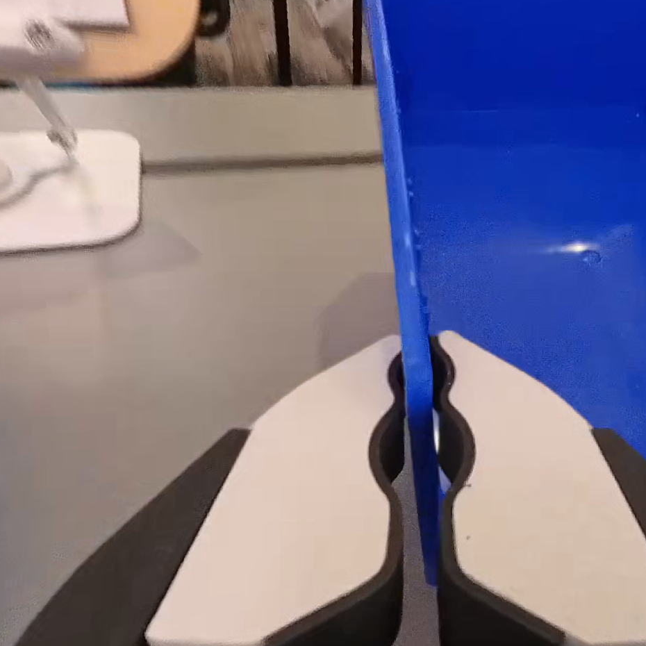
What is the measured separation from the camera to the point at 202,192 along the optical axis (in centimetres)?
47.0

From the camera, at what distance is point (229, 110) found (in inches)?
23.32

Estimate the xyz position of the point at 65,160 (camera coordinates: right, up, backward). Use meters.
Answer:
(-0.186, 0.118, -0.491)

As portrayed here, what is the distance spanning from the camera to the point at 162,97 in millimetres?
609

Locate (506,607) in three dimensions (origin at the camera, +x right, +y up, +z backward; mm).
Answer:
(22, -34, -60)

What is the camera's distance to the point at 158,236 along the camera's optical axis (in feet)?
1.391

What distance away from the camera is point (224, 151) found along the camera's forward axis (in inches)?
20.58

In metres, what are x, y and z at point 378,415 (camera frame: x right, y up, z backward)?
(0.011, -0.017, -0.097)

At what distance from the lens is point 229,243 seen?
41.7 centimetres

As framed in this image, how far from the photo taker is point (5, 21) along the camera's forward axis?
321 millimetres

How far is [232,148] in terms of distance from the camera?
0.530 m

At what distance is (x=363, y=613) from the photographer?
0.213ft
